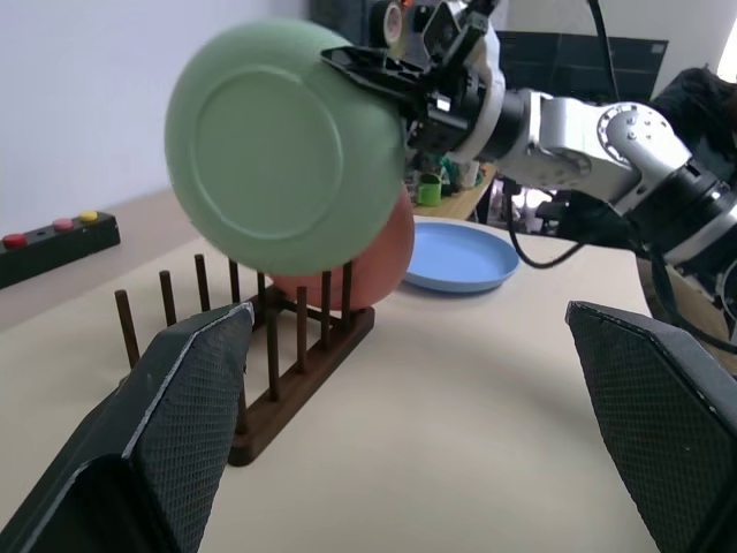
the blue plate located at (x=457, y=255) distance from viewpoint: 64.2 cm
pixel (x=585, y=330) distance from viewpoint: 9.4 cm
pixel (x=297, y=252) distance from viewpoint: 33.3 cm
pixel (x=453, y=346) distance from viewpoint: 44.5 cm
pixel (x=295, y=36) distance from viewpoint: 28.8 cm
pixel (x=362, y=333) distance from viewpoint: 44.4 cm
